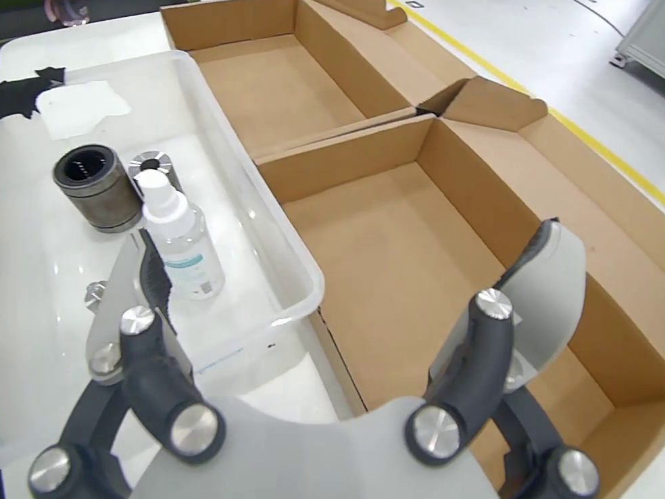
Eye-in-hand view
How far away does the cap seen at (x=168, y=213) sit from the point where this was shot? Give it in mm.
Somewhere near 197 millimeters.
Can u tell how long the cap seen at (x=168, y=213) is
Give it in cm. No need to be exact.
It measures roughly 5 centimeters.
